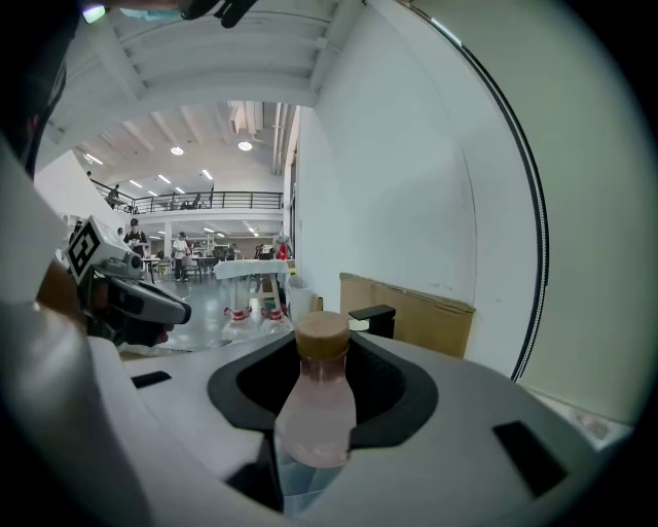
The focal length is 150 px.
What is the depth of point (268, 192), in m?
5.851
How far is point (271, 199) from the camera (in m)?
6.037
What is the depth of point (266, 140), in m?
4.629
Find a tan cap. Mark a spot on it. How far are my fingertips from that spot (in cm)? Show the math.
Where the fingertips would meet: at (317, 332), depth ≈ 10.7 cm
Tan cap: at (321, 335), depth ≈ 8.1 cm
Forward = object depth - fingertip depth = 8.1 - 10.7 = -2.6 cm
Right of the fingertips ≈ 0.4 cm
Down from the fingertips ≈ -1.1 cm
Total distance = √(forward² + right² + down²) = √((-2.6)² + 0.4² + (-1.1)²) = 2.9 cm
